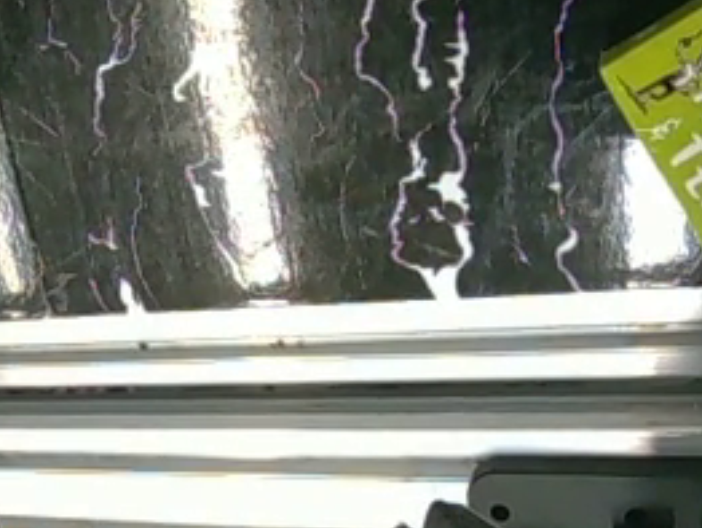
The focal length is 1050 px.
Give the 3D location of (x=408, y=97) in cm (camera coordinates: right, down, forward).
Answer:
(1.5, -4.6, 30.4)

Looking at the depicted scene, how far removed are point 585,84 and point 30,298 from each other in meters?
0.195

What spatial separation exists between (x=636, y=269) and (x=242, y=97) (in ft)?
0.402

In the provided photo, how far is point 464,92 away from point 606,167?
0.043 metres

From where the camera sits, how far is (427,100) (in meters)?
0.303

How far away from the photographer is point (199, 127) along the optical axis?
323 millimetres

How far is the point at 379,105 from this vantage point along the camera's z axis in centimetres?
30.7

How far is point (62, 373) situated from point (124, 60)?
0.118 meters

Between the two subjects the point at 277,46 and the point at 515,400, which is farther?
the point at 515,400

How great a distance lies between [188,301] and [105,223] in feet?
0.123

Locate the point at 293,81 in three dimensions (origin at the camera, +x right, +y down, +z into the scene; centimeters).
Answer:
(-1.7, -5.2, 31.1)

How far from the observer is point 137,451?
375 mm

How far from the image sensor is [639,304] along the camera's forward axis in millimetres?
309

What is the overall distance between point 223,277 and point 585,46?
12.7 cm

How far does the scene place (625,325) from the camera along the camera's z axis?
314mm

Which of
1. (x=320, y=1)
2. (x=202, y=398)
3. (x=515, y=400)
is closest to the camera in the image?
(x=320, y=1)

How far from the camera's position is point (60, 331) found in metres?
0.363

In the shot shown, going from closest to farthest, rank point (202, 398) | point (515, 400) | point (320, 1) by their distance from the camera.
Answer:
point (320, 1) < point (515, 400) < point (202, 398)

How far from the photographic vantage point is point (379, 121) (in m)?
0.309

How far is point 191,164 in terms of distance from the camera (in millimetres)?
328

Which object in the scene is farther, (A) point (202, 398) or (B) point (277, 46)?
(A) point (202, 398)

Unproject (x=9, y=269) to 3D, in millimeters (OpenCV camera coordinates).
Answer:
(-120, 2, 358)
